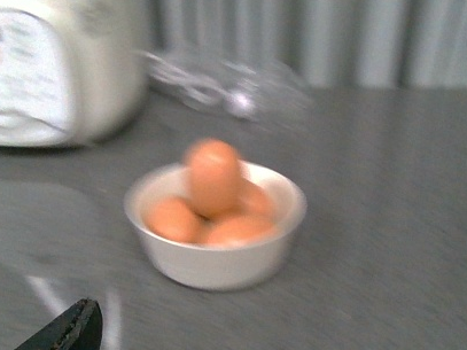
**Which half of the picture (left or right) would you mask so that the cream Joyoung appliance located at (25, 32) stays visible?**
Right.

**Turn this picture through a half turn: is the cream Joyoung appliance located at (25, 32) then on the right or left of it?**
Right.

